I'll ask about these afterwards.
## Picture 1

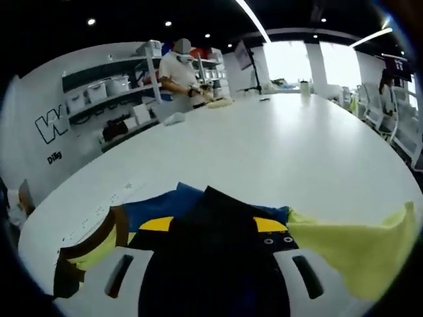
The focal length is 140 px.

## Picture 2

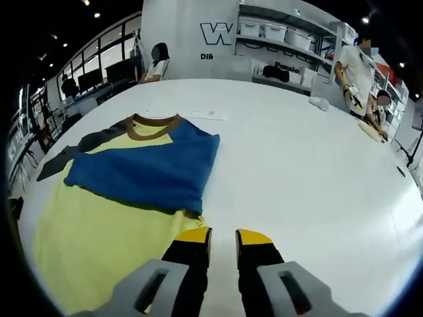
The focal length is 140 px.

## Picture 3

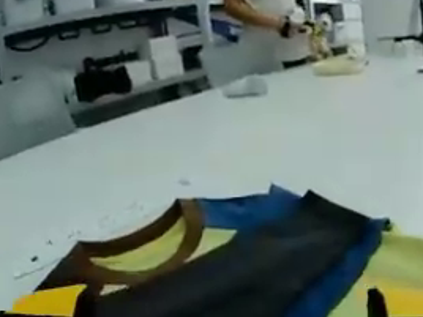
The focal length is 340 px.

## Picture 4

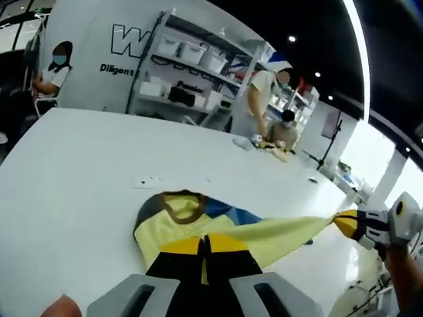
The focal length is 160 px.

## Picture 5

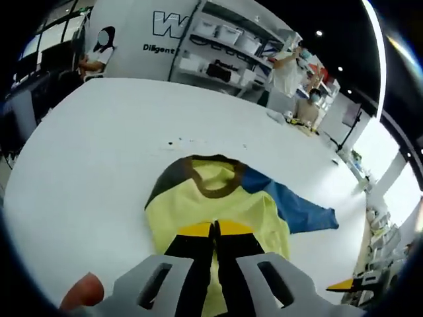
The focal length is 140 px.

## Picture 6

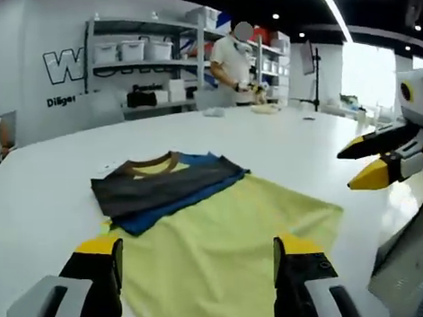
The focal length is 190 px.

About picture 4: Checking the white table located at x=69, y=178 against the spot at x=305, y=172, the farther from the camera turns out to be the spot at x=305, y=172.
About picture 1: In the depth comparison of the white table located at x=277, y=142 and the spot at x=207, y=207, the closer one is the spot at x=207, y=207.
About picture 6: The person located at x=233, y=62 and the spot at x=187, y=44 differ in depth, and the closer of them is the person located at x=233, y=62.
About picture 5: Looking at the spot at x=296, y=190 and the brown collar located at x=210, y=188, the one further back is the spot at x=296, y=190.
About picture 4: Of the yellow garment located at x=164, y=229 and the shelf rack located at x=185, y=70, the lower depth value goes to the yellow garment.
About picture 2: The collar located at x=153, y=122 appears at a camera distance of 11.2 inches.
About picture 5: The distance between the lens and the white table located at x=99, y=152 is 8.5 inches.
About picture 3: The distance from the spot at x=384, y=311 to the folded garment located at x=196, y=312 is 6.6 inches.
